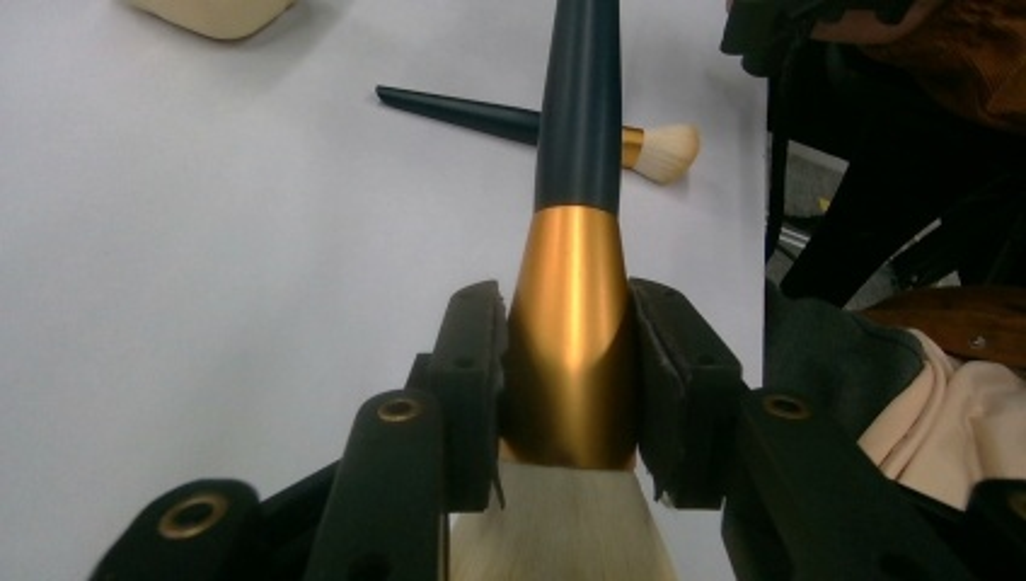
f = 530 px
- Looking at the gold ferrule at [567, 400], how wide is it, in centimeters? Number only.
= 1.8
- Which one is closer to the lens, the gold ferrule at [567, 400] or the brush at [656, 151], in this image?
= gold ferrule
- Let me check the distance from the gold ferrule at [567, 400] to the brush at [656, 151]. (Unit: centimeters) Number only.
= 23.9
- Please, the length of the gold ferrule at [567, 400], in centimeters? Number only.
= 3.9
